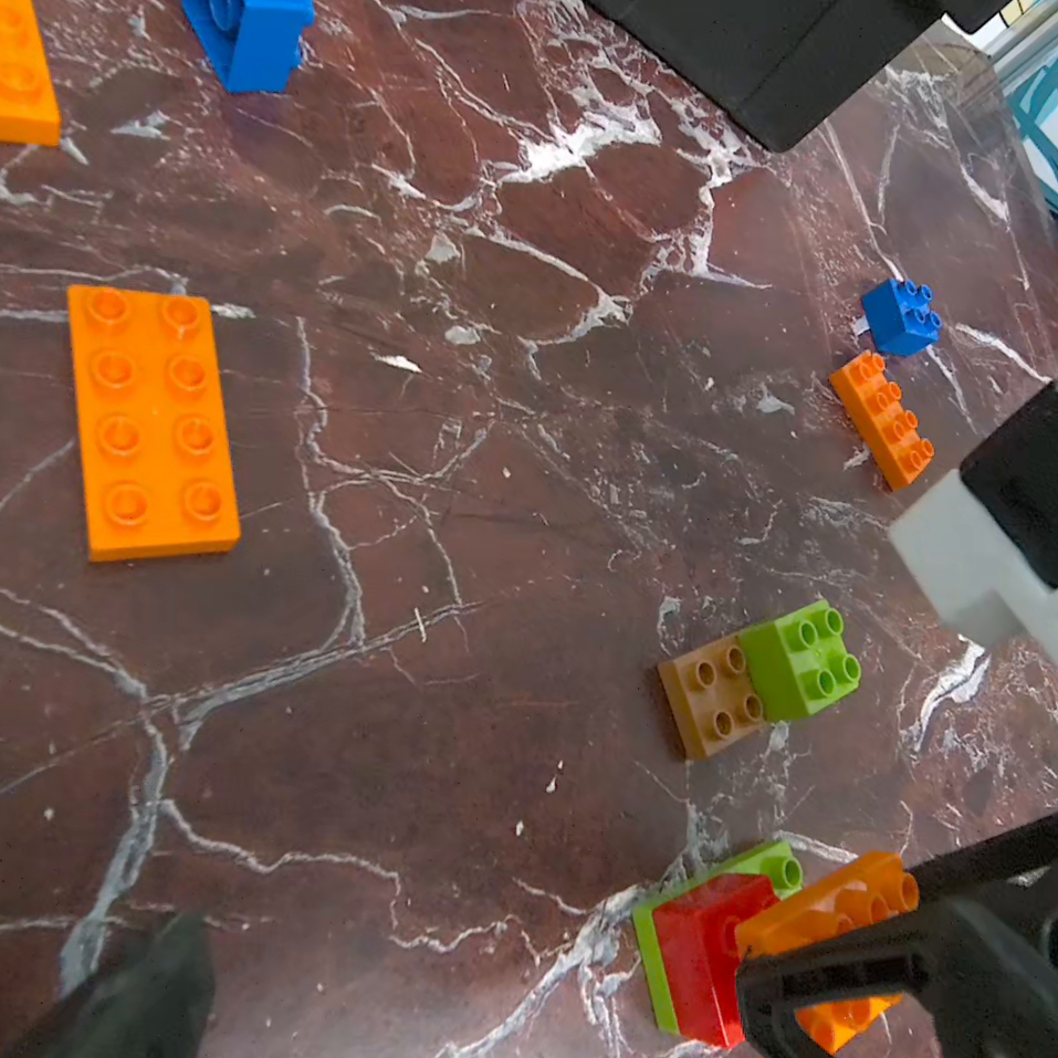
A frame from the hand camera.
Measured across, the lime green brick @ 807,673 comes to 3.6 centimetres.
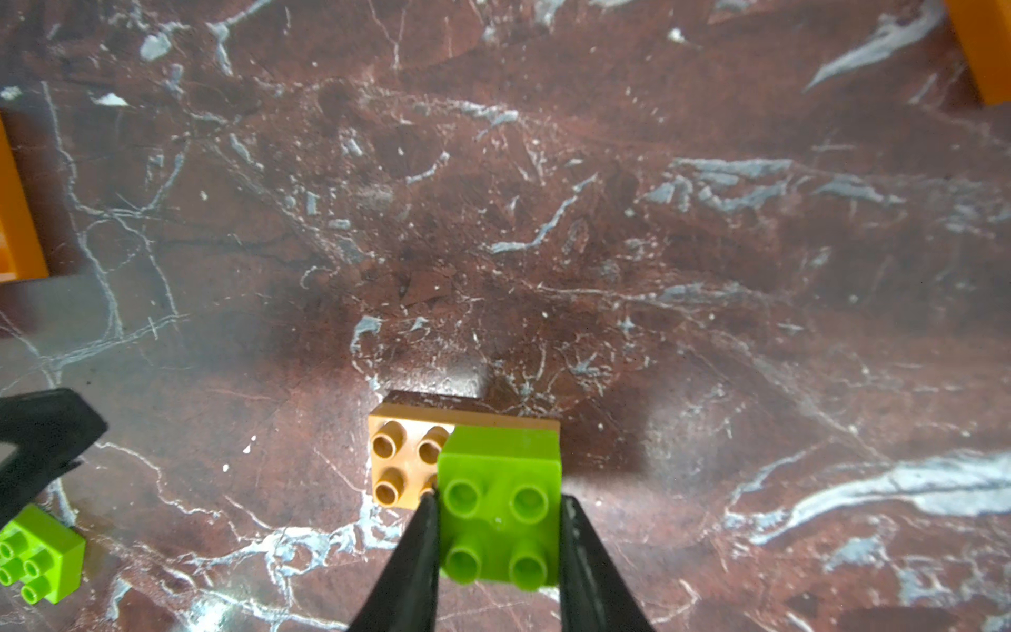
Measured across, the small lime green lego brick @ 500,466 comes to 2.9 centimetres.
